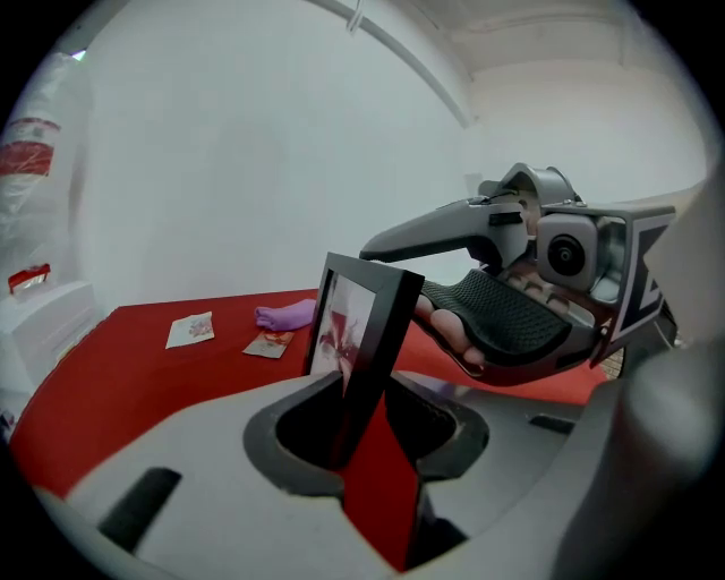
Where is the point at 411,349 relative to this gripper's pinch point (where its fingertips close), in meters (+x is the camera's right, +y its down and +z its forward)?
(0.076, 0.049, 0.168)

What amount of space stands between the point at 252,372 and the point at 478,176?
1.812m

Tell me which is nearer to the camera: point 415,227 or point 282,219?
point 415,227

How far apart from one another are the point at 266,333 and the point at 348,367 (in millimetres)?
234

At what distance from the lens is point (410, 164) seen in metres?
0.735

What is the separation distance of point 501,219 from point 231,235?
1.780 ft

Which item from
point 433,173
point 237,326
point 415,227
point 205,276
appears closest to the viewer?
point 415,227

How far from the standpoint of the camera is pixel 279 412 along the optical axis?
60 millimetres

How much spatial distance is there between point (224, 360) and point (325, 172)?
0.588 metres

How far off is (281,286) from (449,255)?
1.132 m

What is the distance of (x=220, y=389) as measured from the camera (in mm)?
145

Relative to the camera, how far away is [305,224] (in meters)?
0.510

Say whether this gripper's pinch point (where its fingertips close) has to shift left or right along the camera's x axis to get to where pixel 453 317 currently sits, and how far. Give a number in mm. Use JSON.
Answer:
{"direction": "right", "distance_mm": 35}

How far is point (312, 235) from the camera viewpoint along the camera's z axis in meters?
0.533

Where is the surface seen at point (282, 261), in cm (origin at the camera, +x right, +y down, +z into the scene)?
(-24.6, -8.8, 49.4)

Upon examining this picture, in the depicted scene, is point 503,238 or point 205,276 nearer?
point 503,238

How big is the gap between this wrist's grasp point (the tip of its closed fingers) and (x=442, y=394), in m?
0.049

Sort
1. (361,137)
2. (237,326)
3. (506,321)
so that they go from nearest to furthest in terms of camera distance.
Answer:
(506,321) < (237,326) < (361,137)

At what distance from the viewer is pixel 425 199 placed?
0.862m

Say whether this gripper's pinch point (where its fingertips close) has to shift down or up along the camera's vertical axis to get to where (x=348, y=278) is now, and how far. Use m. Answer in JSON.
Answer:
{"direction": "up", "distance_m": 0.061}

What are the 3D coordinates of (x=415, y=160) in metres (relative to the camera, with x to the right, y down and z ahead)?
(0.275, -0.679, 0.750)

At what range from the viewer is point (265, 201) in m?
0.418

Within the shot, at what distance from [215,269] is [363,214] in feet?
1.745

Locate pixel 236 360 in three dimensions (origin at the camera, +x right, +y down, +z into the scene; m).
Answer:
(-0.175, 0.099, 0.195)

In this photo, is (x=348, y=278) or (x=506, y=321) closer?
(x=506, y=321)

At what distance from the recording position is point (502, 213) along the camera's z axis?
0.267 ft

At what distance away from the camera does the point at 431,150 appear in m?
0.810
